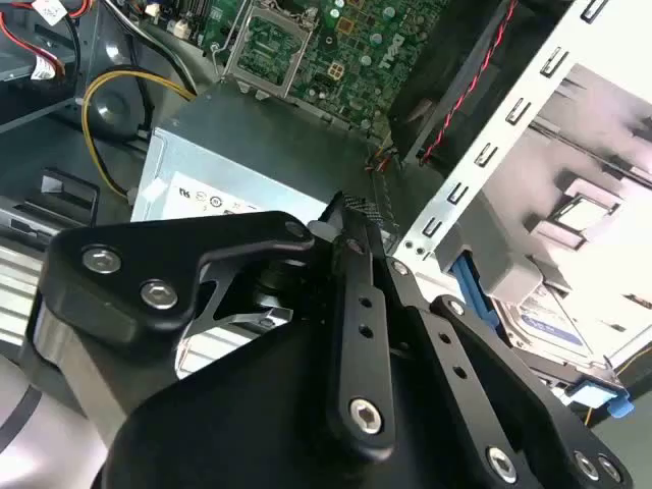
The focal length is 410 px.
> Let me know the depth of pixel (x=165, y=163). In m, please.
around 0.209 meters
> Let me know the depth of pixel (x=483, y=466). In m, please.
around 0.062 meters
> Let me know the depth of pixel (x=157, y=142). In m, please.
around 0.203 meters
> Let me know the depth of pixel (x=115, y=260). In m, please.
around 0.075 meters
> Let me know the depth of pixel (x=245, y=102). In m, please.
around 0.283 meters
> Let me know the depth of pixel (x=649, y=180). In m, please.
around 0.336 meters
